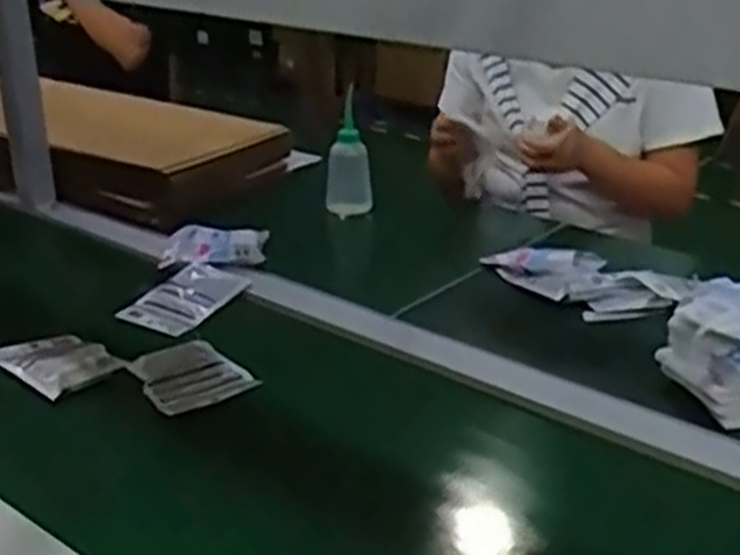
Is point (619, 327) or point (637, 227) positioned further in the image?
point (637, 227)

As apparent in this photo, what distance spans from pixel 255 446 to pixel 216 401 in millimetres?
58

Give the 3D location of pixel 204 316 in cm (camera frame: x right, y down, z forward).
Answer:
(-18.9, 4.4, 110.8)

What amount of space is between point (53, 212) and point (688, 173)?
3.102 feet

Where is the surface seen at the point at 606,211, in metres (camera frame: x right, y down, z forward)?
(0.371, -0.104, 1.504)

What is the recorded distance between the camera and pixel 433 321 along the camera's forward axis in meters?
1.15

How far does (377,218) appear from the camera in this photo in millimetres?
1357

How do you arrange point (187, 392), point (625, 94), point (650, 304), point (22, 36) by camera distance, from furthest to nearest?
point (625, 94), point (22, 36), point (650, 304), point (187, 392)

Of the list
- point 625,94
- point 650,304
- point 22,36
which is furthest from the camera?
point 625,94

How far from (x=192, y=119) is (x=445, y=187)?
0.41m

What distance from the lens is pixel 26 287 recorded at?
141.6 centimetres

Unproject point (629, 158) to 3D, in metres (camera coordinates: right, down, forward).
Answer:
(0.395, -0.181, 1.456)

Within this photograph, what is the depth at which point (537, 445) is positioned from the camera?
1.09 metres

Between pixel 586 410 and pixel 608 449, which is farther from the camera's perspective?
pixel 608 449

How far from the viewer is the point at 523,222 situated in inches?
55.99

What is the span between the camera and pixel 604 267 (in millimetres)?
1153

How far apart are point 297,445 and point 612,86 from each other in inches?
30.65

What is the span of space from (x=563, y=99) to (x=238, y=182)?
1.646 ft

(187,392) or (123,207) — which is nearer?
(187,392)

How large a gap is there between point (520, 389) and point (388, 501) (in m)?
0.19

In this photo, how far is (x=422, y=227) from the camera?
1378 millimetres

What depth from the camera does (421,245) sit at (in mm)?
1382

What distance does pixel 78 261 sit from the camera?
1.42m
